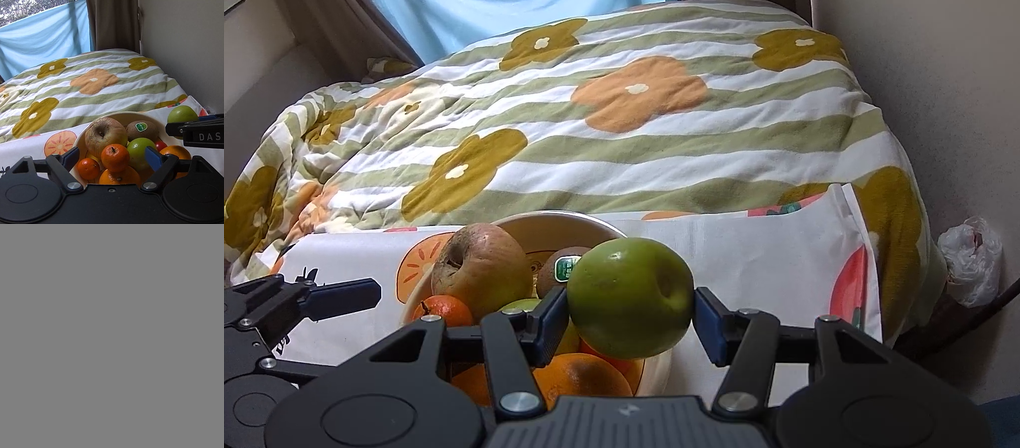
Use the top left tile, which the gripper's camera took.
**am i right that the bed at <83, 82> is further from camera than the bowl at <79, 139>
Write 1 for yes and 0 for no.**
1

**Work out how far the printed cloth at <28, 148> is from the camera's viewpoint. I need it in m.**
I'd estimate 0.254 m.

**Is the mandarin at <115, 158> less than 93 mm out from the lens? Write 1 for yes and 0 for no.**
0

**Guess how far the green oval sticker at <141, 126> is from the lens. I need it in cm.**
The depth is 23.0 cm.

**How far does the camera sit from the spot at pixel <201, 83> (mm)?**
The depth is 681 mm.

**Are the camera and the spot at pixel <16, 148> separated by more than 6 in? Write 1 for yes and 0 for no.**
1

